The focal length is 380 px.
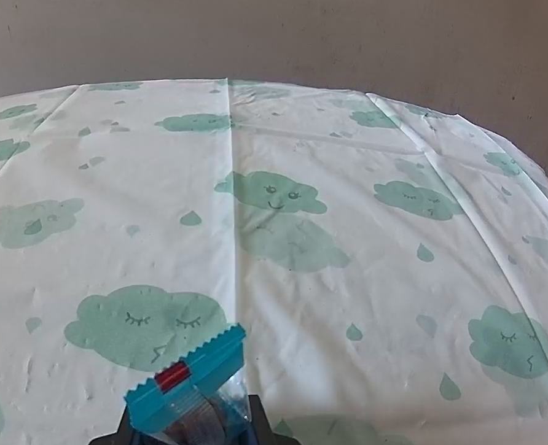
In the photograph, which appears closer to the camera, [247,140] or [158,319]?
[158,319]

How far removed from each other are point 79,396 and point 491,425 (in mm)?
172

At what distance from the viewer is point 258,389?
12.9cm

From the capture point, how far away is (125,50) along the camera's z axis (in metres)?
0.952

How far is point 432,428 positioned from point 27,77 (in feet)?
4.162

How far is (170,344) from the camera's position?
0.139 m

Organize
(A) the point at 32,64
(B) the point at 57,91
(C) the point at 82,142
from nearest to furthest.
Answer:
(C) the point at 82,142 → (B) the point at 57,91 → (A) the point at 32,64

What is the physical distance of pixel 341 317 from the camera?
0.163m

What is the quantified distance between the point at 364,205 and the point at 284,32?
89.8 centimetres

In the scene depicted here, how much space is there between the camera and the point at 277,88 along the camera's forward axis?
42.2 centimetres

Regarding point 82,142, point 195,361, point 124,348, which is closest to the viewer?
point 195,361

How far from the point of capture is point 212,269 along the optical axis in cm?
17.5

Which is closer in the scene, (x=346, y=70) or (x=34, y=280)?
(x=34, y=280)

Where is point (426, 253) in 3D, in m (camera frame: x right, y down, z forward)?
(0.091, 0.014, 0.212)

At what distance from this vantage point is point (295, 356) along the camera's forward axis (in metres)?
0.143

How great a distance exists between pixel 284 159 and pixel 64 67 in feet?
3.298

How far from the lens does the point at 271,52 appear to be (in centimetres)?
100.2

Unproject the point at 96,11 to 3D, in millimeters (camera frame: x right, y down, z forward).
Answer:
(-446, -632, 873)

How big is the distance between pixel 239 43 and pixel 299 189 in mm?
888

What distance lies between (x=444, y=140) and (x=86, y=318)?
38.0 centimetres

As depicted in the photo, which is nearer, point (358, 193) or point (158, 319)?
point (158, 319)

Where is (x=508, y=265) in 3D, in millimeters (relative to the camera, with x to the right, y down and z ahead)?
(161, 18, 221)

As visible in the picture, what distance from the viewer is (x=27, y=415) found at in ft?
0.335
